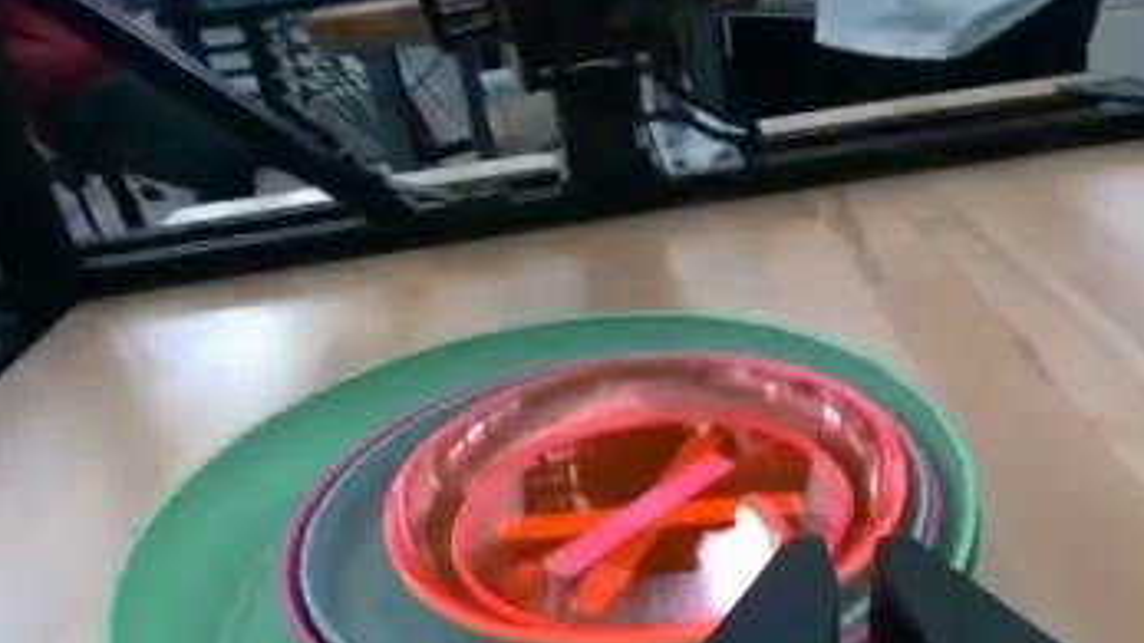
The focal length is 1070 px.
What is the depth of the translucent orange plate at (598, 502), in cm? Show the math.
True size: about 15.4 cm
Opposite edges: (384, 504), (904, 504)
Size in pixels = 904 - 384 = 520 px
Depth = focal length * true size / size in pixels = 1070 * 15.4 / 520 = 31.7 cm
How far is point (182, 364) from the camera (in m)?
0.56
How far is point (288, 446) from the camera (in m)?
0.38
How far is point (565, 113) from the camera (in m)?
0.66
